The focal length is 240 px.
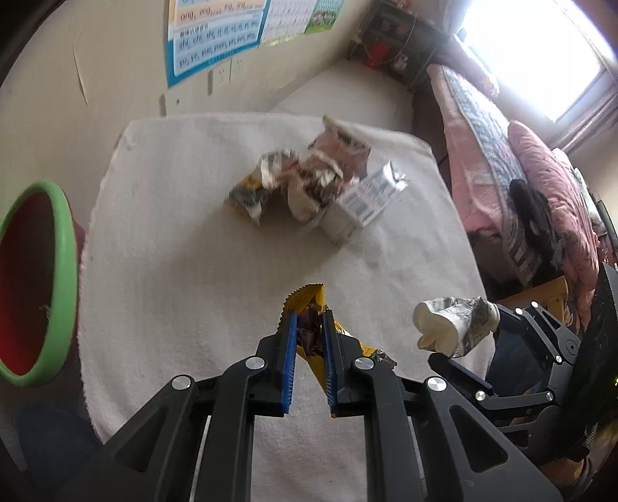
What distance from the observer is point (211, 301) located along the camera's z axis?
0.648 feet

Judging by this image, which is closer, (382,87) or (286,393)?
(286,393)

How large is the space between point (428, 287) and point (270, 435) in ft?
0.811

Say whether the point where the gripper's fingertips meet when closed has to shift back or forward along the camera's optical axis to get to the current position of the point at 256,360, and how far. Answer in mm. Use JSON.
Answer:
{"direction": "back", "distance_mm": 53}

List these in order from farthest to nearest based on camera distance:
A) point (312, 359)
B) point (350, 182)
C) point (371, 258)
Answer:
1. point (371, 258)
2. point (350, 182)
3. point (312, 359)

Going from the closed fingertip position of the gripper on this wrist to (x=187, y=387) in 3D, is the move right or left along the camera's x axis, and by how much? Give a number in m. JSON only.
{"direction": "left", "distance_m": 0.039}

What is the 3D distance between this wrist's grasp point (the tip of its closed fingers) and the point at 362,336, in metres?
0.119

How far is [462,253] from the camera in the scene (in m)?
0.321

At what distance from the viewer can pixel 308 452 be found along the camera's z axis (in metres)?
0.169

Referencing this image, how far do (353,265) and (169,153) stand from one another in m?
0.260

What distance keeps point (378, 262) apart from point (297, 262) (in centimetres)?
9.4

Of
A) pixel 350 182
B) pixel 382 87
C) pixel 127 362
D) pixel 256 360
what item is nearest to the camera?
pixel 256 360

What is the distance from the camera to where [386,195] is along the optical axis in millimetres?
233

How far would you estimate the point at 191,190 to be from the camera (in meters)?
0.227

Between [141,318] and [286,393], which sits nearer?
[286,393]

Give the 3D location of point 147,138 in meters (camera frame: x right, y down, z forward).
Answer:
(-0.217, -0.164, 0.231)

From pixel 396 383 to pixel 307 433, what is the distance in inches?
6.48

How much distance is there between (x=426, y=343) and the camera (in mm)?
147

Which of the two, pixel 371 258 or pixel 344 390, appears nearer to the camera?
pixel 344 390

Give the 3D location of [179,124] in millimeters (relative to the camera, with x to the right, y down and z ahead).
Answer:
(-179, -188, 252)

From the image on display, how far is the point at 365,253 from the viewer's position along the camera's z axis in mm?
263

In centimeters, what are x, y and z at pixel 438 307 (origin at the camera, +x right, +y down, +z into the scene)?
(8.6, 3.2, 14.0)

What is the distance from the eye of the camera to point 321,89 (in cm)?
114.7

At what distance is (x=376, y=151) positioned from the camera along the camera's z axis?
0.338m

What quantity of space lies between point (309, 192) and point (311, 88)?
1.305 m

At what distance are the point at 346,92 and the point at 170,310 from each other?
1.550m

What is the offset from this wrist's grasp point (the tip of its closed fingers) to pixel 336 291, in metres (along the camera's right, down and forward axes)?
(0.027, -0.004, 0.106)
